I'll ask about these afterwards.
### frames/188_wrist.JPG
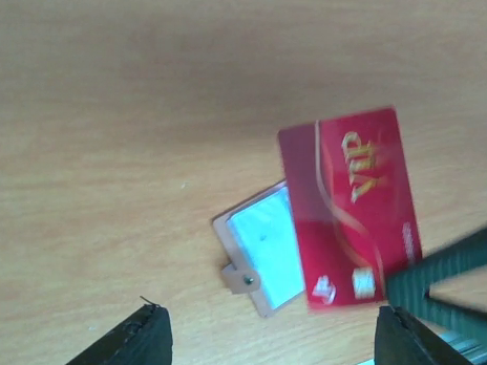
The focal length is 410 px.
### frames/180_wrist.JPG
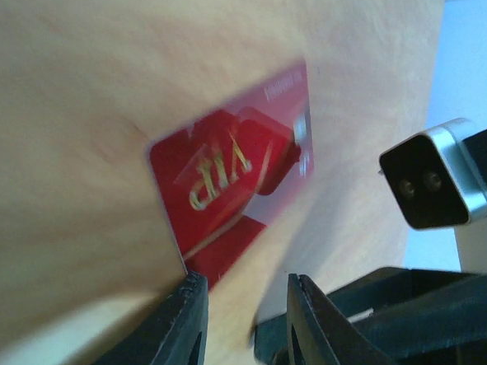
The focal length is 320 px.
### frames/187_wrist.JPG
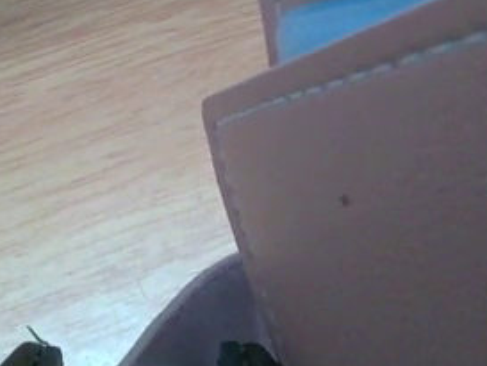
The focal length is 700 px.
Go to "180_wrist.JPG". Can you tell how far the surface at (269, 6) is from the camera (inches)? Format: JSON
{"value_in": 4.2}
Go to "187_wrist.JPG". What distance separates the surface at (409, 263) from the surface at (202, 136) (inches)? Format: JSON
{"value_in": 4.3}
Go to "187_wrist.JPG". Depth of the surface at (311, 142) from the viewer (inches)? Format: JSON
{"value_in": 2.8}
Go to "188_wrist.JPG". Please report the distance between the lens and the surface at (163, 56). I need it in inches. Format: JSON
{"value_in": 15.2}
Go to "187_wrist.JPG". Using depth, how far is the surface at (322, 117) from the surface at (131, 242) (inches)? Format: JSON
{"value_in": 4.4}
